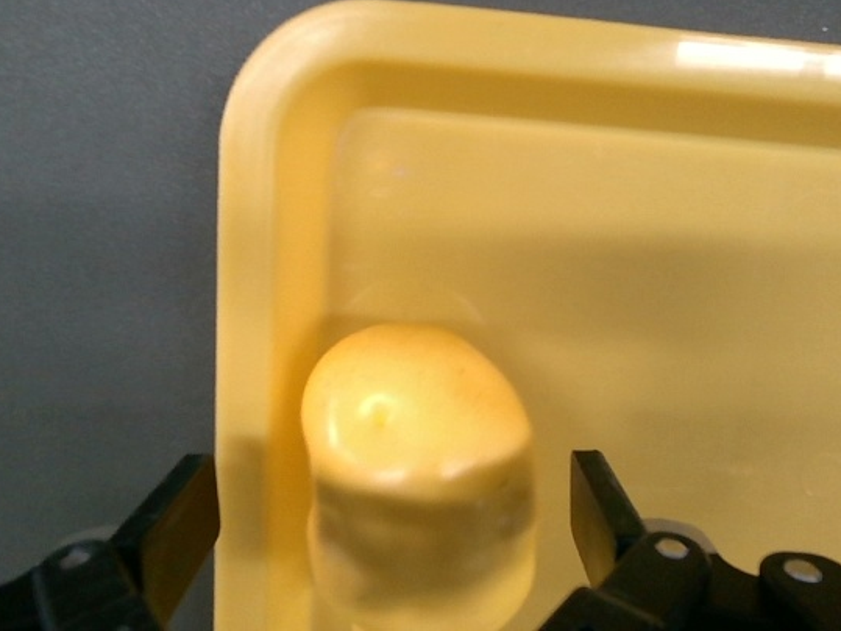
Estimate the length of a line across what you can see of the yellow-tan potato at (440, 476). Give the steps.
Real span ≈ 6.0 cm
Edges: (309, 479), (533, 475)
Apparent span = √((533 − 309)² + (479 − 475)²) = 224 px
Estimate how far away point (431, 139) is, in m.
0.180
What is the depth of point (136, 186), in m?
0.181
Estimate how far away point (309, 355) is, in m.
0.182
